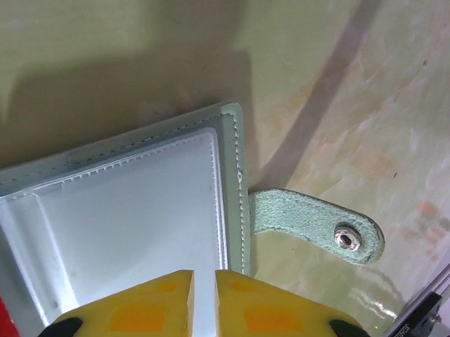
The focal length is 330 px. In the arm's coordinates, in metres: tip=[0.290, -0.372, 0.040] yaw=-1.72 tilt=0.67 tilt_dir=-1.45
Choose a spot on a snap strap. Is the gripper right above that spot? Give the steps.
Snap strap: pixel (325, 228)
Where the gripper would land: (171, 237)
Error right in the image ≈ 0.057 m
Error up in the image ≈ -0.007 m, after correcting for the viewing angle (in raw pixels, the point is above the landing spot)
Image right, in the arm's axes = (cos(yaw), sin(yaw)) = (cos(-1.72), sin(-1.72)) = (-0.149, -0.989)
Image up, in the arm's axes = (-sin(yaw), cos(yaw)) = (0.989, -0.149)
Move = error right · image right + error up · image up = 0.057 · (-0.149, -0.989) + (-0.007) · (0.989, -0.149) = (-0.015, -0.055) m
Target = tip + move = (0.290, -0.372) + (-0.015, -0.055) = (0.275, -0.427) m
Distance to move = √((-0.015)² + (-0.055)²) = 0.057 m
Lined up (within 0.02 m)? 0.057 ≥ 0.02, so no
